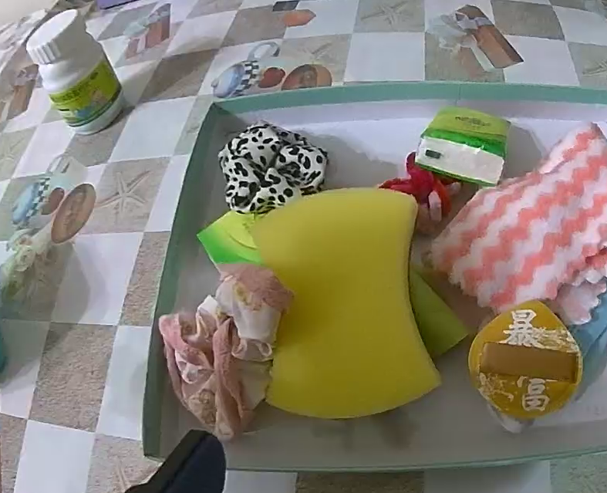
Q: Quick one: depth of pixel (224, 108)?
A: 32 centimetres
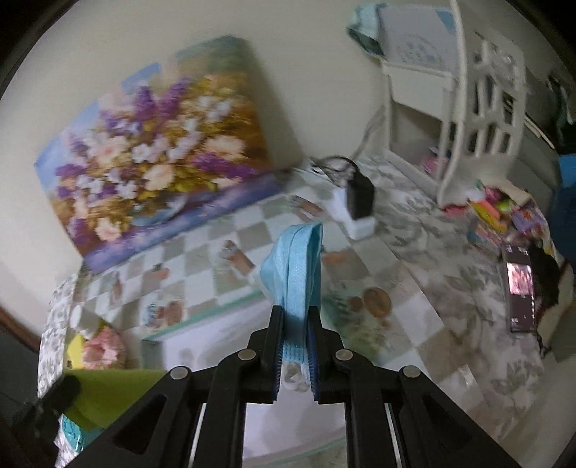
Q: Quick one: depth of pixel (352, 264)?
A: 35 centimetres
